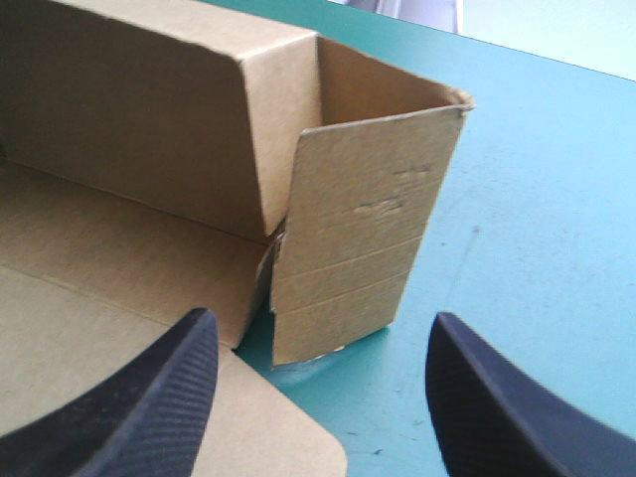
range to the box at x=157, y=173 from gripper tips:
12 inches.
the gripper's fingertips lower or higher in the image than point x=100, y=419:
Higher.
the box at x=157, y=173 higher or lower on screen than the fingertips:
Higher.
